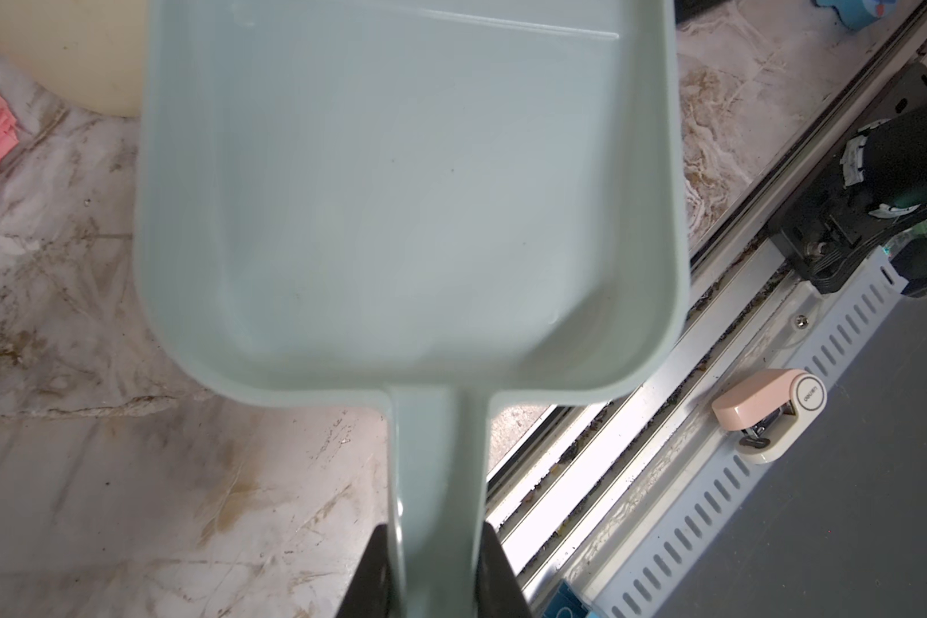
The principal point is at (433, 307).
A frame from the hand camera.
> Please determine the vector pointing from the gripper's fingertips to the pale blue dustpan, with components in centimeters along the camera axes (x right, y down, z forward).
-0.4, -7.3, 1.3
> Using the camera axes x right, y down, z forward, what are the x, y, z coordinates of the dustpan handle in centimeters?
0.3, 1.8, 8.3
